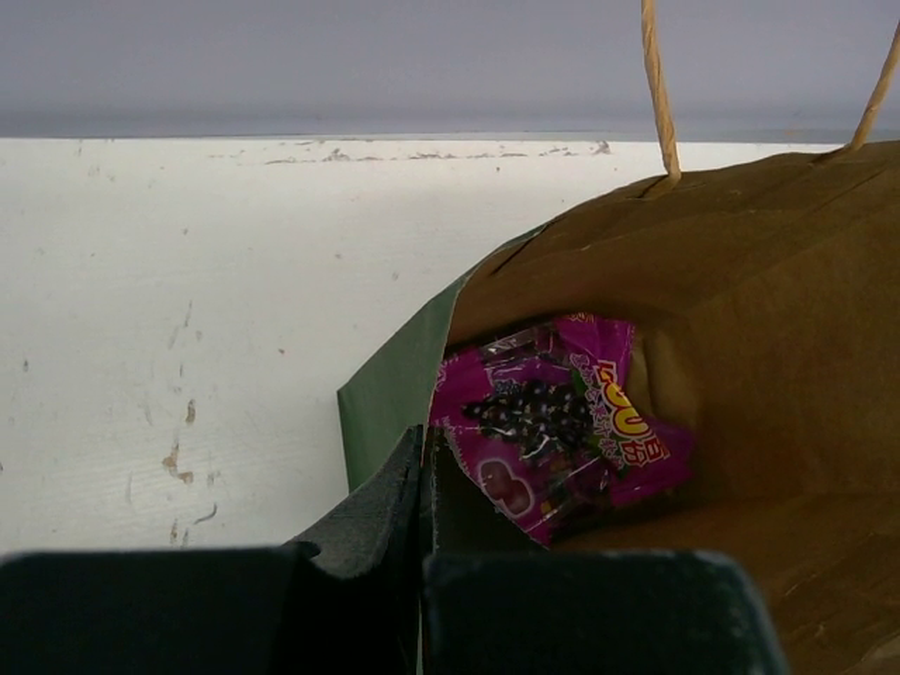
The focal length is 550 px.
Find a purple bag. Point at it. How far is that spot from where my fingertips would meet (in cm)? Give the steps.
Where the fingertips would meet: pixel (428, 432), depth ~ 14.8 cm
Purple bag: pixel (536, 418), depth ~ 32.9 cm
Forward = object depth - fingertip depth = 32.9 - 14.8 = 18.1 cm
Right of the fingertips ~ 5.4 cm
Down from the fingertips ~ 2.1 cm
Total distance = sqrt(forward**2 + right**2 + down**2) = sqrt(18.1**2 + 5.4**2 + 2.1**2) = 19.0 cm
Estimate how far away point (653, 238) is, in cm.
22.5
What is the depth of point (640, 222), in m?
0.198
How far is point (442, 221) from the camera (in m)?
0.428
